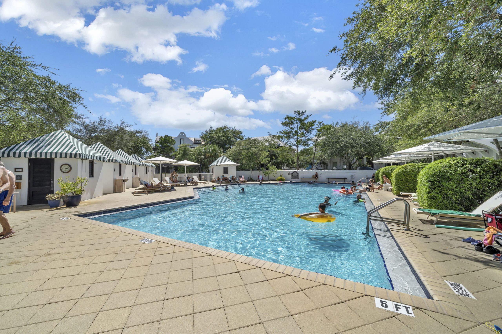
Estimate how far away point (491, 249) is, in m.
3.412
